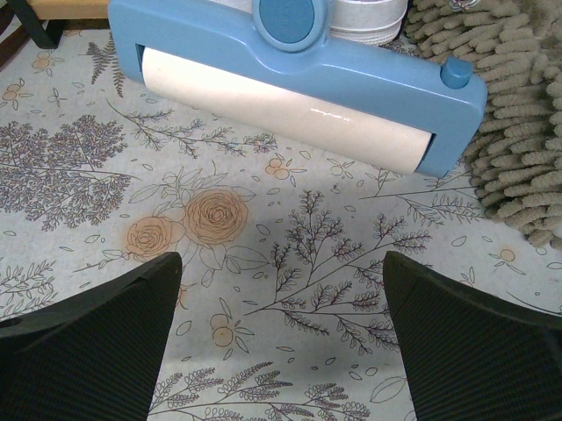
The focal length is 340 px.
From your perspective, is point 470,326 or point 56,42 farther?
point 56,42

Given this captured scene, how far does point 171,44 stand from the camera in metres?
0.201

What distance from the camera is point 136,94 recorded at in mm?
253

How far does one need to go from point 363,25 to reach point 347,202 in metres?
0.108

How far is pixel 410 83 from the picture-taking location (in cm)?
17.8

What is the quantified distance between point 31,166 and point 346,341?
0.225 meters

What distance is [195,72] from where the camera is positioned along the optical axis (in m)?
0.207

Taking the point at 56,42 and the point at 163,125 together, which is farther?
the point at 56,42

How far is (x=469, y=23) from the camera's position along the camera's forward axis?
221 millimetres

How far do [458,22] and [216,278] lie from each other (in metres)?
0.231

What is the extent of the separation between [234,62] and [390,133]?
99 mm

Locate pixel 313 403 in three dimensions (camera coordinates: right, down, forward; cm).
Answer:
(1.6, 9.3, 16.6)

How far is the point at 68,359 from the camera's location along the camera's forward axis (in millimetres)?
71

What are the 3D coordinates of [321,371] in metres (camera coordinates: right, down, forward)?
(0.020, 0.080, 0.173)

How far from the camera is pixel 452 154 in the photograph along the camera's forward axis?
195mm

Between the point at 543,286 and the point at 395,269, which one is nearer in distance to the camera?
the point at 395,269

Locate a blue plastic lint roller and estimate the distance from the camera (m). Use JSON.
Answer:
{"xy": [299, 83], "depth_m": 0.193}

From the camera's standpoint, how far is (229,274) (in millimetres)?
194
